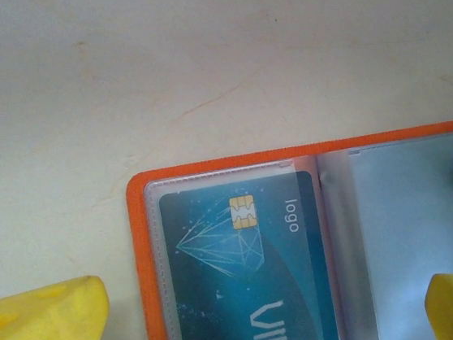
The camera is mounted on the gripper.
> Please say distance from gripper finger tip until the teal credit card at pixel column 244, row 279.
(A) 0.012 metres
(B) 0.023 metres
B
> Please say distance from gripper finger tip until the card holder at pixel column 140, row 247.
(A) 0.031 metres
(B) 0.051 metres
B
